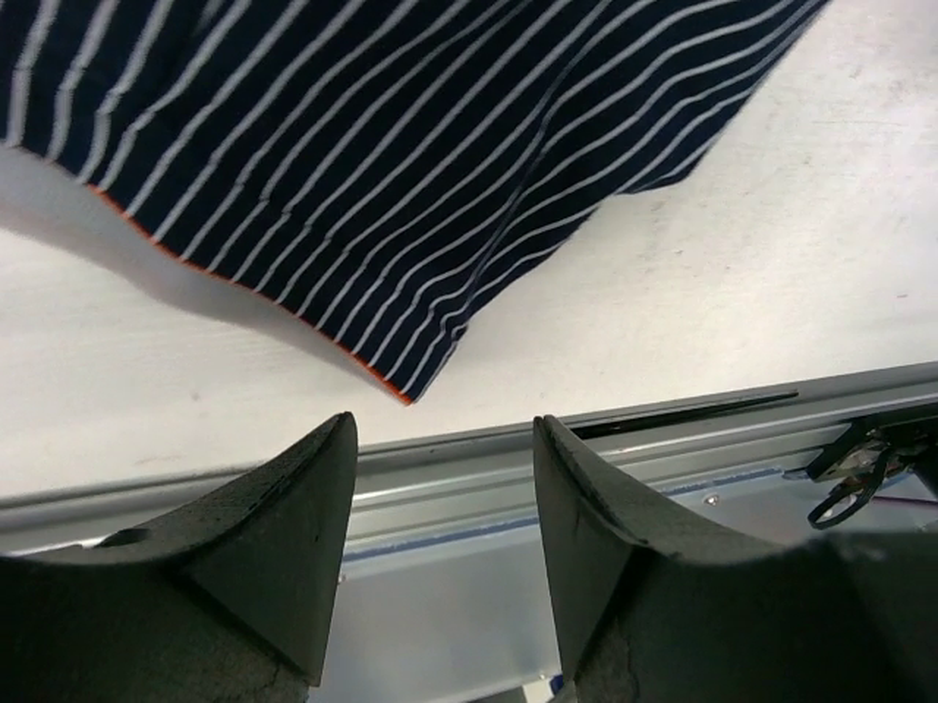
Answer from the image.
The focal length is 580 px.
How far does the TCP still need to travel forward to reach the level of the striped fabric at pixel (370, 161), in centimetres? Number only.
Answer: 3
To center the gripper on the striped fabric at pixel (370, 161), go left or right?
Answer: left
